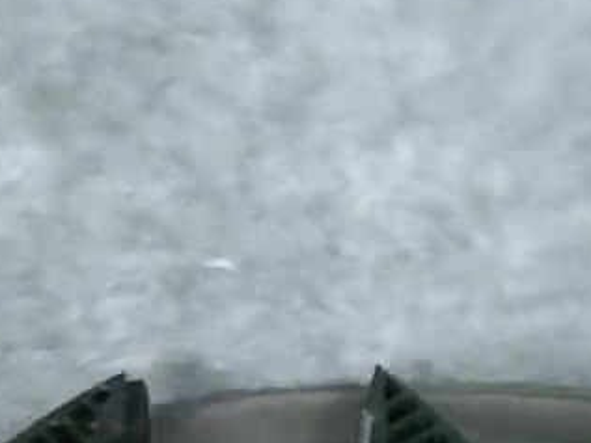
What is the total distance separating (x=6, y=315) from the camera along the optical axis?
0.141 m

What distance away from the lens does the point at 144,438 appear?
13.1 cm

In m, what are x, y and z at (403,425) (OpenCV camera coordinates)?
(0.015, 0.028, 0.119)

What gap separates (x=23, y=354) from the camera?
14.4 cm

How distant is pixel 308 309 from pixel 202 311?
1.8cm

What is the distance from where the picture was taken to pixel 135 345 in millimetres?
146

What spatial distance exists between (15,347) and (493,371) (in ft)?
0.277

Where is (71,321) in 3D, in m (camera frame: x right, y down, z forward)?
(-0.039, 0.017, 0.143)

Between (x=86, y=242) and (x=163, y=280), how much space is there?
14mm

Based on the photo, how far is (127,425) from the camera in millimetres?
123

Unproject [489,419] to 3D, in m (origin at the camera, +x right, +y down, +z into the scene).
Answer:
(0.033, 0.034, 0.147)

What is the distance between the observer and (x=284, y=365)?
0.489ft

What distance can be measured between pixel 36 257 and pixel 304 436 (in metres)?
0.055

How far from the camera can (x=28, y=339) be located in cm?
14.3

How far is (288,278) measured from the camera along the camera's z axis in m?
0.145

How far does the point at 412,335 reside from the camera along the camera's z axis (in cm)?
15.1
